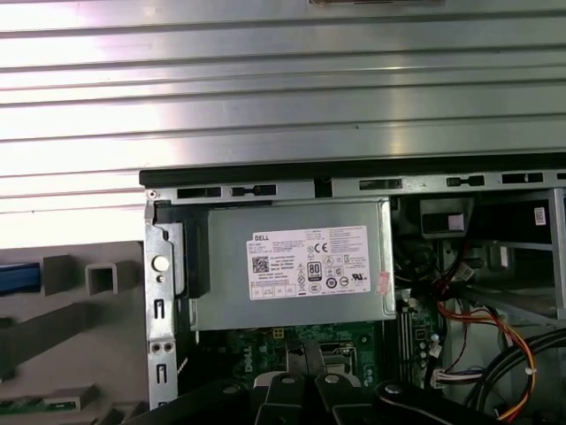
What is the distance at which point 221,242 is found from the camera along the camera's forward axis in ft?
0.726

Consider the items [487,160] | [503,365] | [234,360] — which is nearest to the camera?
[487,160]

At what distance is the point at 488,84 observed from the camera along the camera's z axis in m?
0.393

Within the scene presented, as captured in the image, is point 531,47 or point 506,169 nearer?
point 506,169

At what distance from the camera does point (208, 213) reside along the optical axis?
22.1 centimetres

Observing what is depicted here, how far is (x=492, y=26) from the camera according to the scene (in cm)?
39.4

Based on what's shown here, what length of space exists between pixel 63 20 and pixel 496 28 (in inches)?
19.16

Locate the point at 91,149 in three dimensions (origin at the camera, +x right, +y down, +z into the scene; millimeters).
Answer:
(-210, -74, 380)

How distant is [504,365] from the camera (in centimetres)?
29.7

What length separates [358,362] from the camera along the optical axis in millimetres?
358

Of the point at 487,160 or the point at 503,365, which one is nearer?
the point at 487,160

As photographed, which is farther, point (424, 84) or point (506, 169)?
point (424, 84)

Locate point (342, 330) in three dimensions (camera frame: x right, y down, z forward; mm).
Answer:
(61, 118, 361)

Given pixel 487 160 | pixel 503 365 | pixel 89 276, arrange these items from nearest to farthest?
1. pixel 487 160
2. pixel 503 365
3. pixel 89 276

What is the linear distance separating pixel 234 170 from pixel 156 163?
20.2 centimetres

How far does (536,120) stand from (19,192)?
58.1cm

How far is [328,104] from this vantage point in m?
0.388

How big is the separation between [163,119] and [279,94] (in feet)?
0.431

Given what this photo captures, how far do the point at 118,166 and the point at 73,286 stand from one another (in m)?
0.135

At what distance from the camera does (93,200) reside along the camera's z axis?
378 mm

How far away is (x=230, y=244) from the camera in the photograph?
0.222 metres

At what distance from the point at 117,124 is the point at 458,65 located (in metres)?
0.387

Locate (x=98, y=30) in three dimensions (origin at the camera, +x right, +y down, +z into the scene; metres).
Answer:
(-0.205, -0.206, 0.383)
